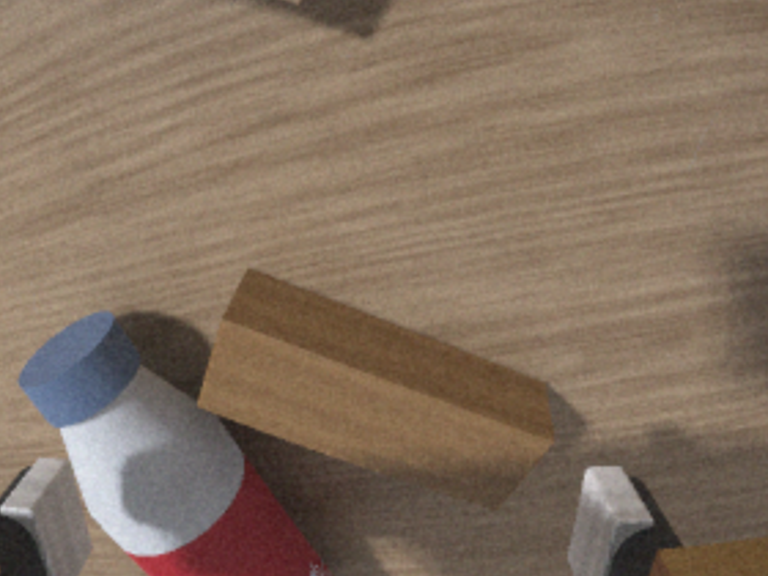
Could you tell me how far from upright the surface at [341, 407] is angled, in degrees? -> 90 deg
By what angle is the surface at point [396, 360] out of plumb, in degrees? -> 0 deg
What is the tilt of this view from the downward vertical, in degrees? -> 32 deg
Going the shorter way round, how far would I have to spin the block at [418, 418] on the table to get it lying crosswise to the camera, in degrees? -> 22 deg
